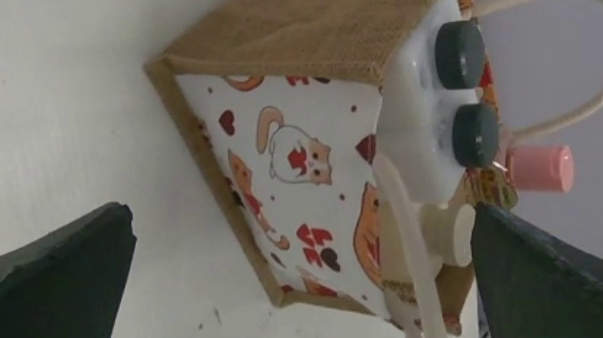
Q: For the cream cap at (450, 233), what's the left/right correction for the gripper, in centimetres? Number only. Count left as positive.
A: -8.8
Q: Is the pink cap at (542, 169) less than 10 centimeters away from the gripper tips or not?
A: no
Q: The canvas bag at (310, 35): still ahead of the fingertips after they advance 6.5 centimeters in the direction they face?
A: yes
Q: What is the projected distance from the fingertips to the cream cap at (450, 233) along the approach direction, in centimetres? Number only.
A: 9.9
